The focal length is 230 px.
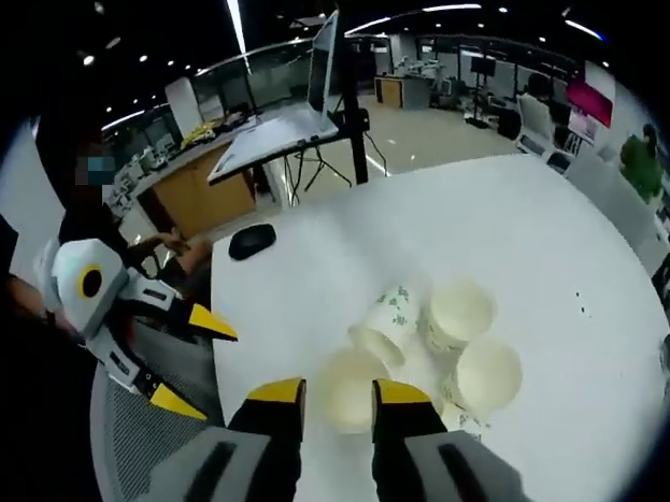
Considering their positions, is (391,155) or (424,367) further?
(391,155)

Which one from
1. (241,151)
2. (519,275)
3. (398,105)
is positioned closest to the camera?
(519,275)

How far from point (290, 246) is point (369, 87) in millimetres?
5267

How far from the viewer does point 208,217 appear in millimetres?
1666

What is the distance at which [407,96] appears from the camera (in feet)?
10.643

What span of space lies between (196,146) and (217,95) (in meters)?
3.305

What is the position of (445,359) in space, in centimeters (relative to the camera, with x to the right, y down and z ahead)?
(13.8, 13.2, 23.3)

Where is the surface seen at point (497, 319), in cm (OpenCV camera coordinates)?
(23.2, 9.2, 25.0)

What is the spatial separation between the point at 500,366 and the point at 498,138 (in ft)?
12.379

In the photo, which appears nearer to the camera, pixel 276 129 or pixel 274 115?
pixel 276 129

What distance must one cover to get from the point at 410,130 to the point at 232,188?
2376 mm

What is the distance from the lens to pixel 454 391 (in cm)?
15.3

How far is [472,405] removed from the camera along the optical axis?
13.2 centimetres

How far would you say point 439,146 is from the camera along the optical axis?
2.187m

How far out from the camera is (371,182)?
0.524 meters

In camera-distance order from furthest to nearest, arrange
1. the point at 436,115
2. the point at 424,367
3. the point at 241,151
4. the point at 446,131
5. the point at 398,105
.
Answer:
the point at 398,105, the point at 436,115, the point at 446,131, the point at 241,151, the point at 424,367

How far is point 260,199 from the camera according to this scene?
1.878m

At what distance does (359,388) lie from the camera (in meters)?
0.162

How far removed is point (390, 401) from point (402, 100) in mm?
4465

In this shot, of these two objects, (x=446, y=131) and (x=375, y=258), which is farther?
(x=446, y=131)

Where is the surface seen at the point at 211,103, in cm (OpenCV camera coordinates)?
(-250.6, -310.0, 340.2)

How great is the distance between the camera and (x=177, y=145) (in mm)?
3716

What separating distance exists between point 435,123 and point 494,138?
0.953 m
